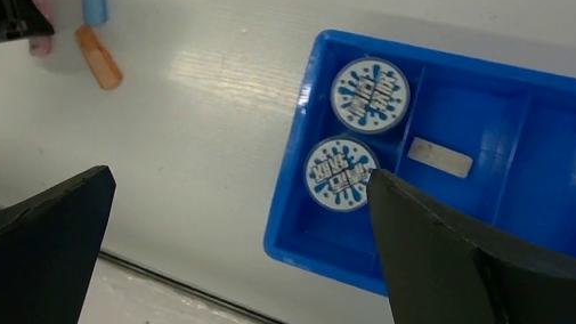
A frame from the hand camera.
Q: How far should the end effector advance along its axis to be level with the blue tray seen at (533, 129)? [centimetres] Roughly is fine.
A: ~17 cm
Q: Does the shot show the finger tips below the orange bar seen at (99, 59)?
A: yes
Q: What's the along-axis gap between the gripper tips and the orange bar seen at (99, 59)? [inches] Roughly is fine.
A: ~12 in
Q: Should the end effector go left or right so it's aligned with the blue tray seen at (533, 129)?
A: right
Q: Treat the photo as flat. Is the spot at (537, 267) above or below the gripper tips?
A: below
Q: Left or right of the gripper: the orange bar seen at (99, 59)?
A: left
